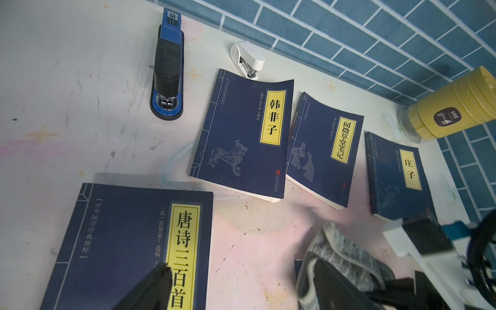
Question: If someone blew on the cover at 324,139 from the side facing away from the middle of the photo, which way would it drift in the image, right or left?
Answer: left

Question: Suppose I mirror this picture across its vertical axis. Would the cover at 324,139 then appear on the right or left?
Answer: left

